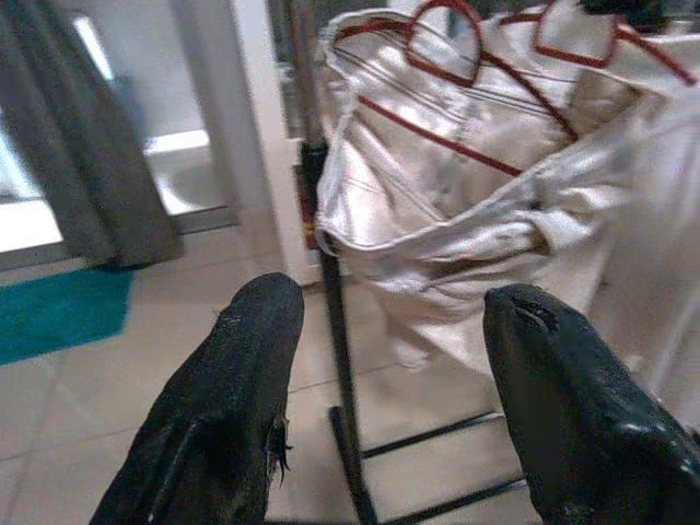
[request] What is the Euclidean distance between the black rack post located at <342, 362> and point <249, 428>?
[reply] 547 mm.
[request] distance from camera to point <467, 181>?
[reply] 476 mm.
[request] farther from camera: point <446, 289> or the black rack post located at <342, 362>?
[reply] The black rack post located at <342, 362>.
